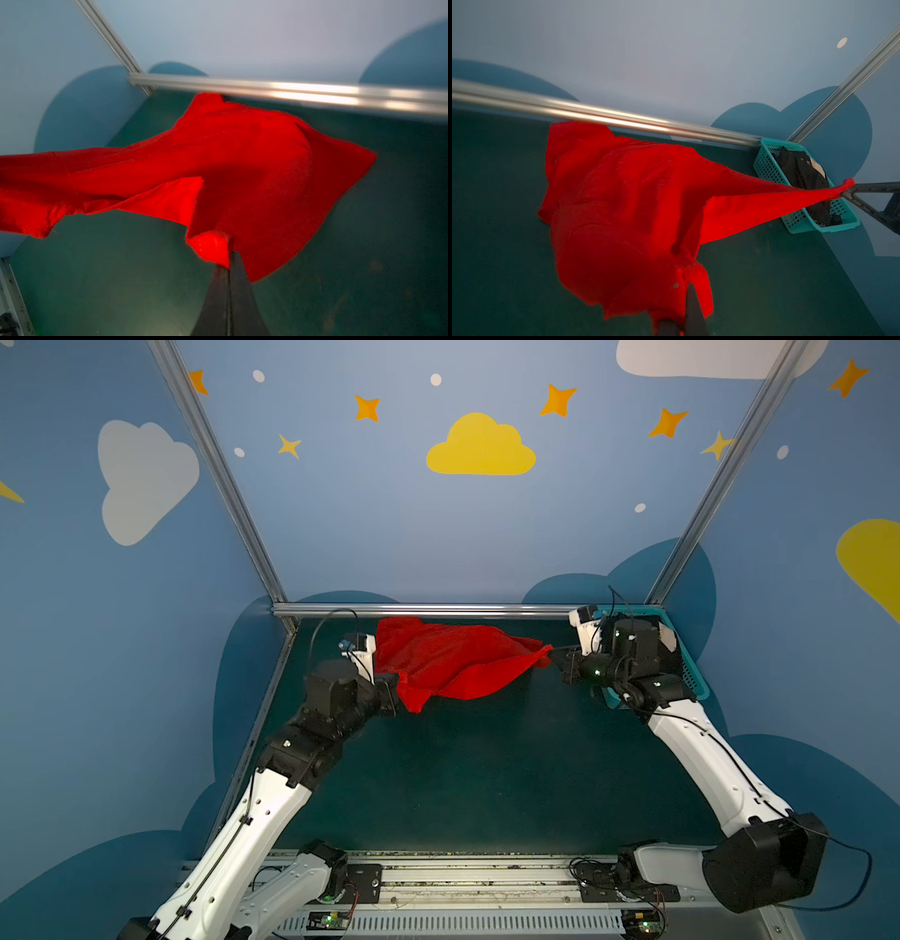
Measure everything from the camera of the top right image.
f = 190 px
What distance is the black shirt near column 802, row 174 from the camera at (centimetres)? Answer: 61.1 centimetres
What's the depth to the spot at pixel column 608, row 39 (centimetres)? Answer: 40.6 centimetres
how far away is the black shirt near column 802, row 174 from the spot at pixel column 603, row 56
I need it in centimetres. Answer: 65.5 centimetres
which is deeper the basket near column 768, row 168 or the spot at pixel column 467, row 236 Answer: the basket near column 768, row 168
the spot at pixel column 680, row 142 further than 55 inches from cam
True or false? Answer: false
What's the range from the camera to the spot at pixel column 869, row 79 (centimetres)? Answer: 58.3 centimetres
